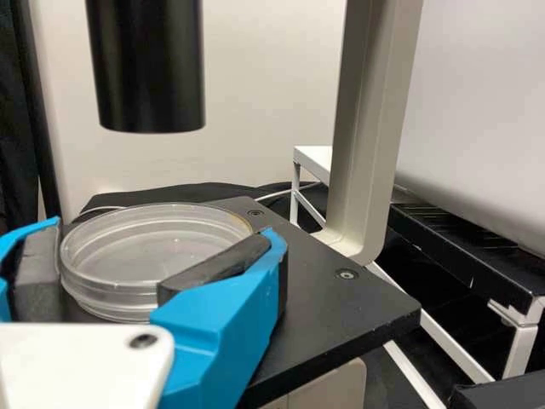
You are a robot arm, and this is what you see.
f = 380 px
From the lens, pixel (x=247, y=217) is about 27 cm away.
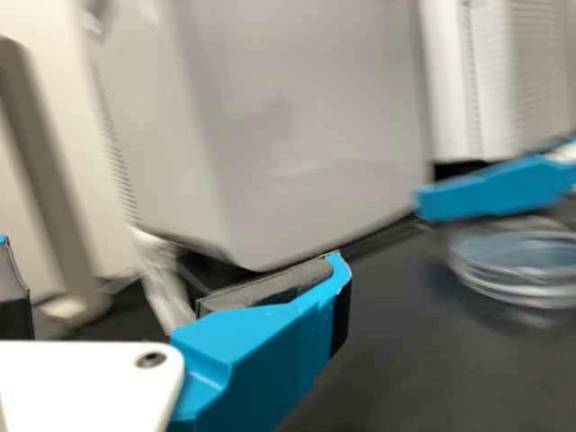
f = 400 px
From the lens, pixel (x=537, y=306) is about 21 cm away.
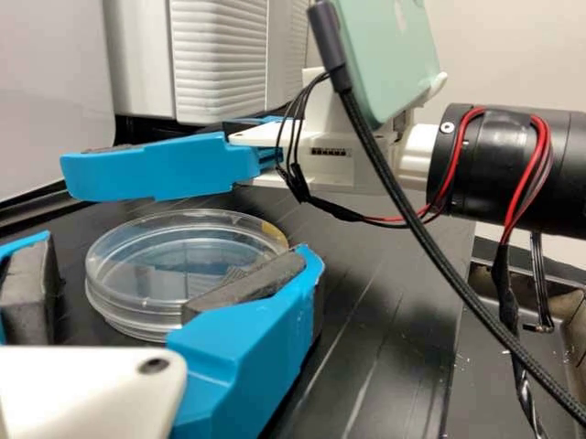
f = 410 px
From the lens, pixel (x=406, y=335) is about 17 cm away.
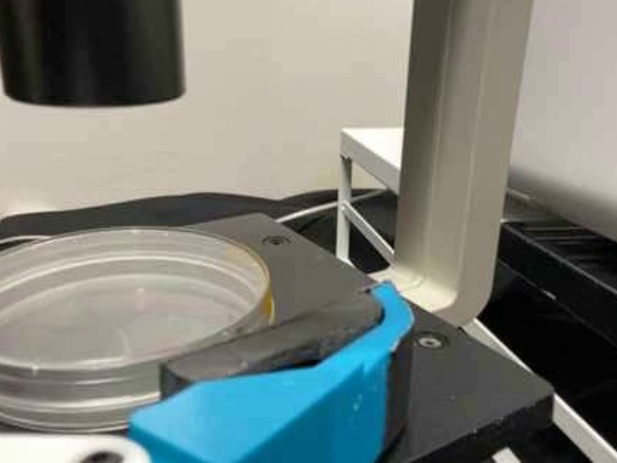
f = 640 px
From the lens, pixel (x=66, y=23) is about 14 cm away.
